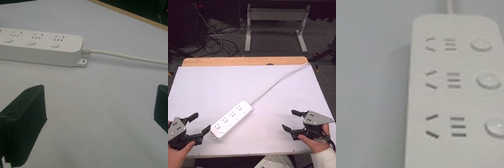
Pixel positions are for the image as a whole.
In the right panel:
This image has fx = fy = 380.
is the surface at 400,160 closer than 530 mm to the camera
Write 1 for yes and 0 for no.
1
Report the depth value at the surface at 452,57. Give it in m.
Estimated at 0.266 m.
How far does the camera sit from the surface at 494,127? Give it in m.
The camera is 0.212 m from the surface at 494,127.
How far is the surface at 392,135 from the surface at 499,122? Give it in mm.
About 71 mm, straight-line.
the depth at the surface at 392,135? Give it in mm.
246 mm.
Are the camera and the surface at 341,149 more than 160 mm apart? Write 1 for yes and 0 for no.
1
